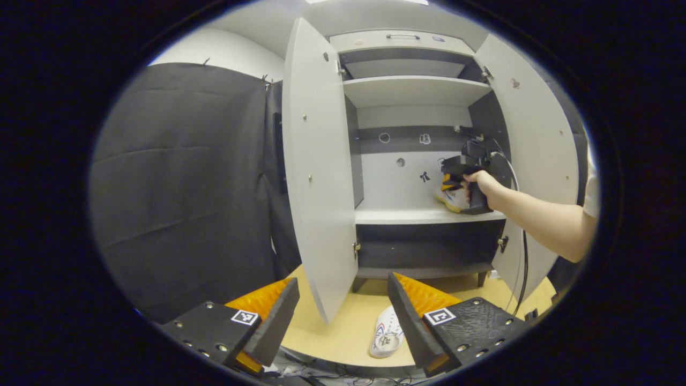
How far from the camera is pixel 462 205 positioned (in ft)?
1.309

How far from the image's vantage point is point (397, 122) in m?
0.646

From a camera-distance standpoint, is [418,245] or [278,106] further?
[278,106]

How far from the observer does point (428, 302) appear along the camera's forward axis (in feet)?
0.283

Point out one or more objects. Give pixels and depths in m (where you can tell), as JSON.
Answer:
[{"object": "shoe", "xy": [449, 197], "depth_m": 0.449}, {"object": "dark booth wall", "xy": [182, 182]}, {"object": "cable", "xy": [526, 267]}, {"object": "forearm", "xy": [541, 220]}, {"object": "shelf", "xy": [408, 216], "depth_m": 0.459}]

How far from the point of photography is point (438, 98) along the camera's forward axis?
503 millimetres

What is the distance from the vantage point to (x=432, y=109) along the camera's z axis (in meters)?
0.578

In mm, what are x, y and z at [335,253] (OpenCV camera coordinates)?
(-17, 144, 356)

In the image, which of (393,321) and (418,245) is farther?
(418,245)

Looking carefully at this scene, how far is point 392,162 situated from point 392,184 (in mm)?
106

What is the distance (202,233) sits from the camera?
635mm

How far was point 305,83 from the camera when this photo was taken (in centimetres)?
22.9

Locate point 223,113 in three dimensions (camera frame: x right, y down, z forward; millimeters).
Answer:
(-723, -560, 729)

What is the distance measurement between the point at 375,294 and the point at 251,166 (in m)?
0.993

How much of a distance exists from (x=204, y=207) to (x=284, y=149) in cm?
79.2

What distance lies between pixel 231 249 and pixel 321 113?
93.9cm

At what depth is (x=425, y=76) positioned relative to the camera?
372 mm

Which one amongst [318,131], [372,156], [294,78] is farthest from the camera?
[372,156]
